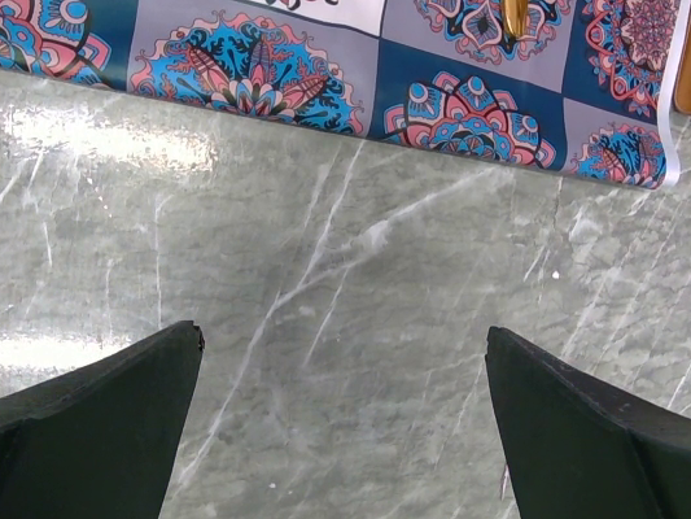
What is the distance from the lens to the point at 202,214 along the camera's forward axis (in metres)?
0.252

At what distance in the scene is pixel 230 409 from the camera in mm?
265

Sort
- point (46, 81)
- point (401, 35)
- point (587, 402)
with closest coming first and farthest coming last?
point (587, 402)
point (46, 81)
point (401, 35)

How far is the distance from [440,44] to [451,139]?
0.168ft

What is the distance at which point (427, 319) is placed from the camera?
29.1cm

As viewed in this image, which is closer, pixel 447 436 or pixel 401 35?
pixel 401 35

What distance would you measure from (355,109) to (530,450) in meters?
0.194

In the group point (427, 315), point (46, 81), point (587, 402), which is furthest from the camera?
point (427, 315)

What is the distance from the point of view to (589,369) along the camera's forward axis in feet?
1.070

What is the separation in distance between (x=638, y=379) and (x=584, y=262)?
0.321ft

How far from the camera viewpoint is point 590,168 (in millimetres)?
293

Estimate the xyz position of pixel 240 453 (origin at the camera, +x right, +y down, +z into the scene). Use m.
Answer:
(-0.056, 0.104, 0.269)

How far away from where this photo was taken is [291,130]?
26.0cm

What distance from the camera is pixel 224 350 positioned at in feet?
0.859

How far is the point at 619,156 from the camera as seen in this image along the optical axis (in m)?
0.296

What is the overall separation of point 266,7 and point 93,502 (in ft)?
0.750

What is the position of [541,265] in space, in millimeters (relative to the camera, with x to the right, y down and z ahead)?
(121, 4, 308)

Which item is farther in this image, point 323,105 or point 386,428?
point 386,428

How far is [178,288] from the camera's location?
0.829 feet

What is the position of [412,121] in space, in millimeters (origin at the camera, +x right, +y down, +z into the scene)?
(35, -72, 265)

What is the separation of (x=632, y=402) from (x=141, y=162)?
226 mm

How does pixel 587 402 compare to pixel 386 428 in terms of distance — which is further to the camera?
pixel 386 428

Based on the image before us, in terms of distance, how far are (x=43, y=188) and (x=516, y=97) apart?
0.808ft
